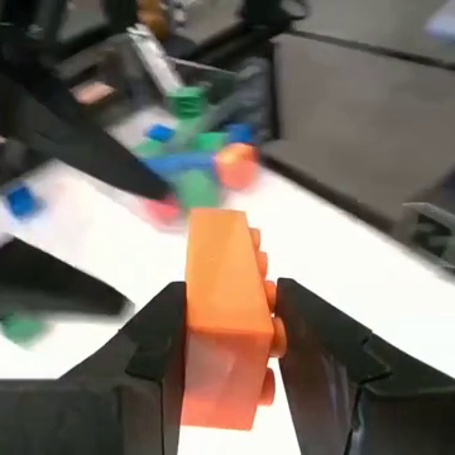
The width of the green block located at column 188, row 99 is 4.1 centimeters.
The depth of the long red-orange block located at column 235, row 334 is 8.0 centimeters.
The estimated depth of the green block located at column 188, row 99 from the camera is 44.7 centimeters.
The long red-orange block located at column 235, row 334 lies at a distance from the green block located at column 188, row 99 of about 40.2 centimeters.
